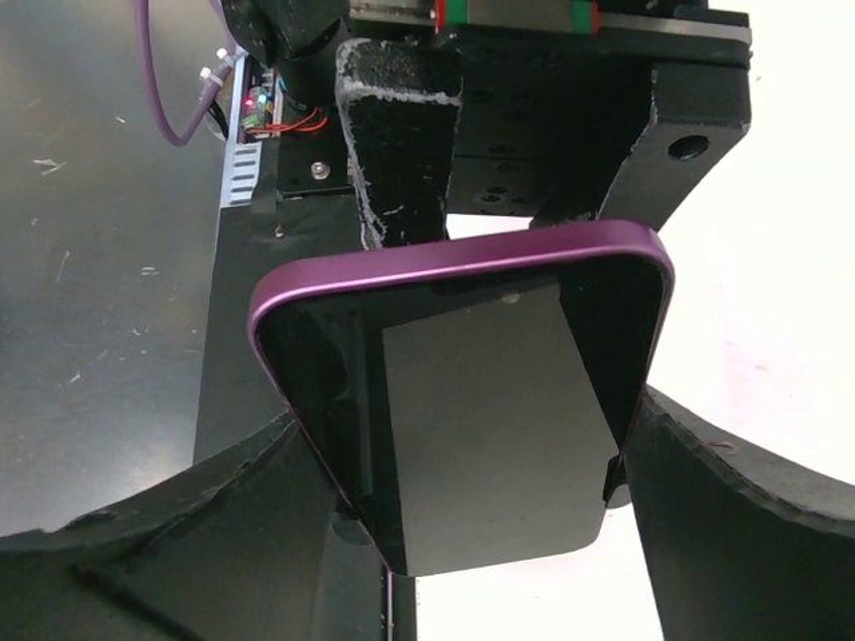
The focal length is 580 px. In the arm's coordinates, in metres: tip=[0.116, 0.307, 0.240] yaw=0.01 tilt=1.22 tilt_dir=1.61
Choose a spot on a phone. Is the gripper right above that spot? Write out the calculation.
Phone: at (481, 401)
Spot straight below the gripper: (480, 394)
Gap right in the image ≈ 0.004 m
Gap up in the image ≈ -0.010 m
Image right, in the arm's axes = (cos(yaw), sin(yaw)) = (cos(0.01), sin(0.01)) = (1.000, 0.010)
Image up, in the arm's axes = (-sin(yaw), cos(yaw)) = (-0.010, 1.000)
Move = gap right × image right + gap up × image up = 0.004 × (1.000, 0.010) + (-0.010) × (-0.010, 1.000) = (0.004, -0.010) m
Target = tip + move = (0.116, 0.307) + (0.004, -0.010) = (0.120, 0.297) m
Length of the move = √(0.004² + (-0.010)²) = 0.011 m
Lined up (within 0.02 m)? 0.011 < 0.02, so yes
